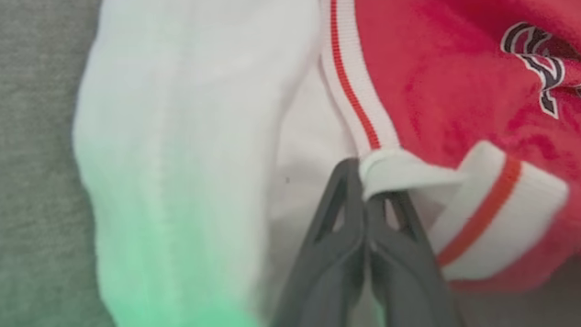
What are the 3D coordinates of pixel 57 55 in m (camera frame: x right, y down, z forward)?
(-0.053, -0.025, 0.110)

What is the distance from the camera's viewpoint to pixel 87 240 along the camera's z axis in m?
0.10

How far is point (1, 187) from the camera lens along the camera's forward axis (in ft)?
0.32

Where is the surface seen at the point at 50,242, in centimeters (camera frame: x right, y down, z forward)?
(-4.5, 1.5, 9.8)

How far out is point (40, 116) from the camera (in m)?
0.10

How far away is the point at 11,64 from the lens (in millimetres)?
106

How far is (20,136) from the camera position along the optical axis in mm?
102

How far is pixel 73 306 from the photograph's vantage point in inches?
3.82

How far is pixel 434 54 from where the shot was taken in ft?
0.52

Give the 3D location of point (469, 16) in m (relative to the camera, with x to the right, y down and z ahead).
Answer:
(0.072, -0.059, 0.168)

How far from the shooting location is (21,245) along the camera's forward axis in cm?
9.6

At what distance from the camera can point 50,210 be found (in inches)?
3.92
